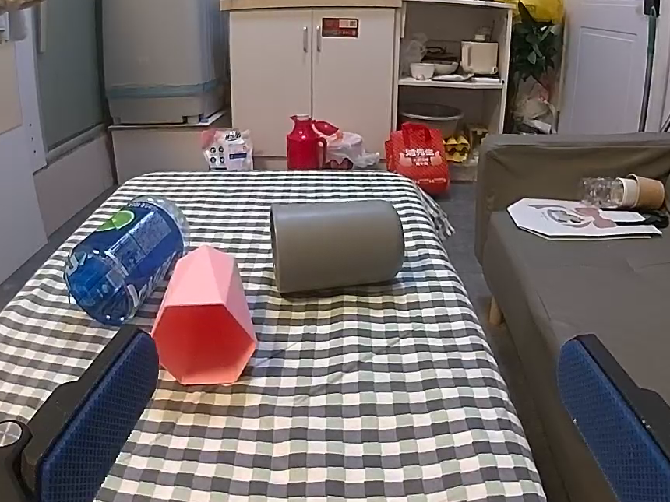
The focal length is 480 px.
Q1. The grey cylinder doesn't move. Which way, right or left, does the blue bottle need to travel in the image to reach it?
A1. right

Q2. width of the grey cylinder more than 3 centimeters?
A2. Yes

